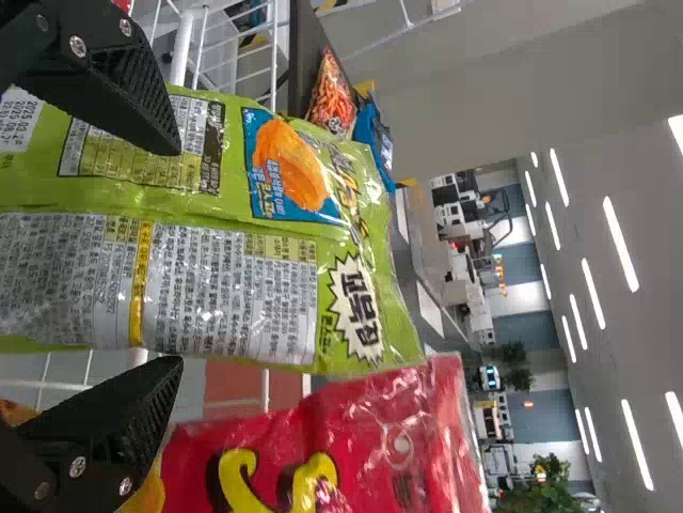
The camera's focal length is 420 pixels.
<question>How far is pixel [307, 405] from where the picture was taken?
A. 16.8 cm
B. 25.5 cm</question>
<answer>A. 16.8 cm</answer>
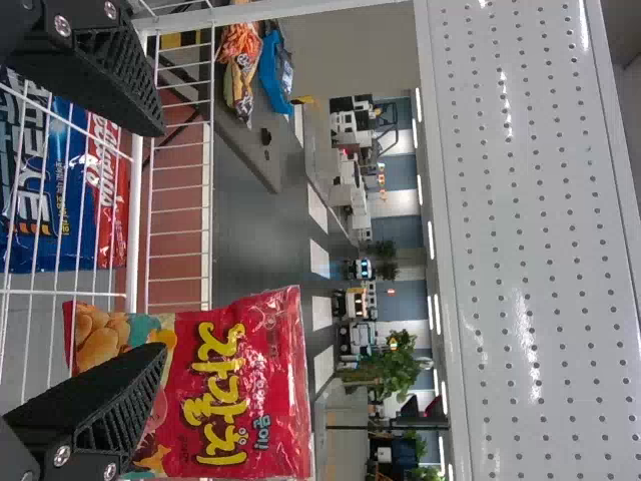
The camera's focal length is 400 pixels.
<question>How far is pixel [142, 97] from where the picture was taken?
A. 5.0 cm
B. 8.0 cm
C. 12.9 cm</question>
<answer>C. 12.9 cm</answer>
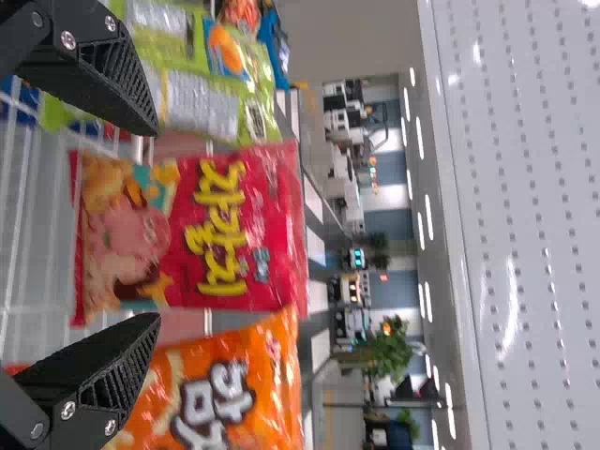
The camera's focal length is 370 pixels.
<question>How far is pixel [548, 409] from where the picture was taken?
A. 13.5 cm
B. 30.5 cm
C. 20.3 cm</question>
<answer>B. 30.5 cm</answer>
